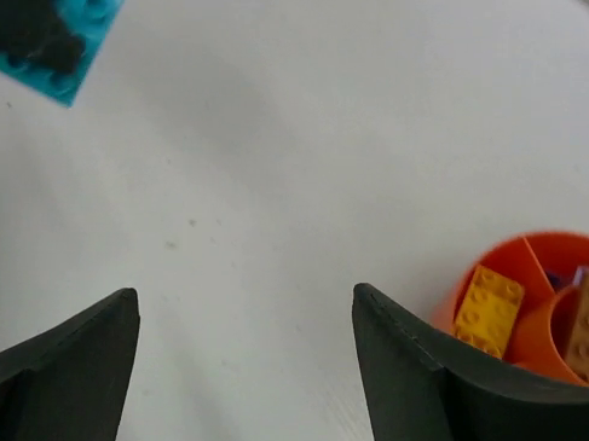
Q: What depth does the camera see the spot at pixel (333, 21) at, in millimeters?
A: 528 mm
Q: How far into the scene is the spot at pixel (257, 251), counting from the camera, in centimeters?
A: 39.6 cm
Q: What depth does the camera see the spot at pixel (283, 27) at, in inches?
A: 20.6 in
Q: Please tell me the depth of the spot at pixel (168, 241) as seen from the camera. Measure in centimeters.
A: 39.8 cm
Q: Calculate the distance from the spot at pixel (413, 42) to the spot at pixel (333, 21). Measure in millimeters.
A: 89 mm
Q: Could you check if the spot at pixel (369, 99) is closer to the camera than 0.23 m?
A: no
